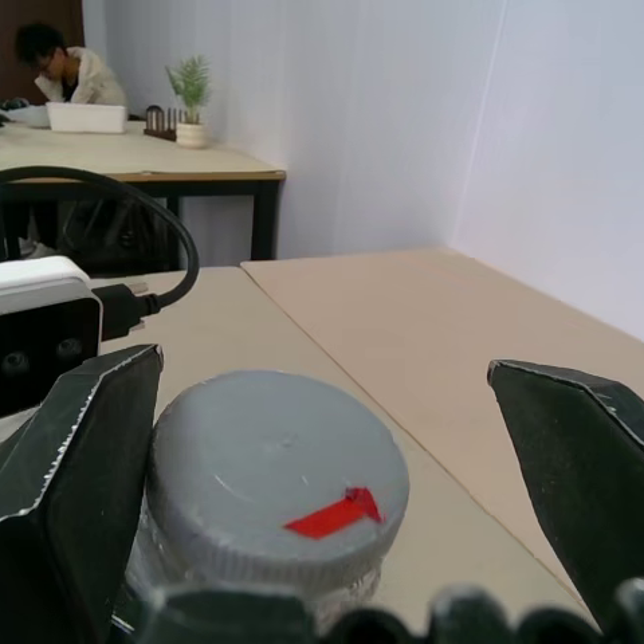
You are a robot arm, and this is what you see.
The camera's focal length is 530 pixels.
Query: What is the direct line distance between the red strip @ [358, 506] and the grey lid @ [260, 448]? Measure in metres. Format: JSON
Result: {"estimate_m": 0.02}
Query: Camera-to-red strip @ [358, 506] range? Measure in metres. Format: JSON
Result: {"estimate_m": 0.08}
Query: how wide would u say the grey lid @ [260, 448] is
Measure in metres. Format: JSON
Result: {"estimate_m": 0.04}
Query: Find the depth of the grey lid @ [260, 448]. Measure in metres. Format: JSON
Result: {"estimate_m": 0.09}
